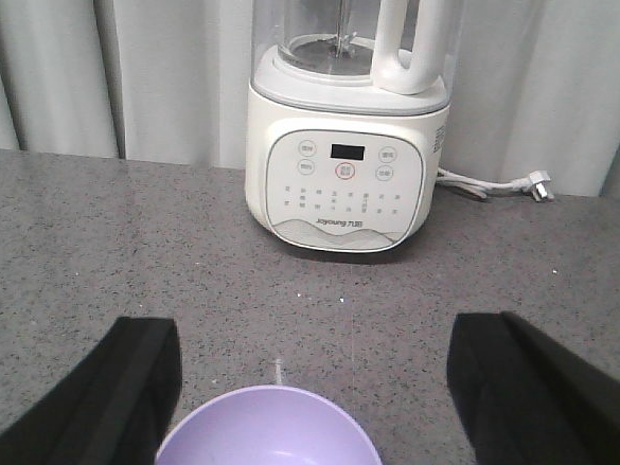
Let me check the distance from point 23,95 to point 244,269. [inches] 15.6 inches.
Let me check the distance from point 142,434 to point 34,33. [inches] 26.5 inches.
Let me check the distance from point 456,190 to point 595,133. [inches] 7.1 inches.
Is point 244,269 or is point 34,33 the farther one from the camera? Point 34,33.
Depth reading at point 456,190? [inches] 26.7 inches.
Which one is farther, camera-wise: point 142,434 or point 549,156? Point 549,156.
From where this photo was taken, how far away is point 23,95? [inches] 26.6 inches.
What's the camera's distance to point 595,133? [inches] 25.4 inches.
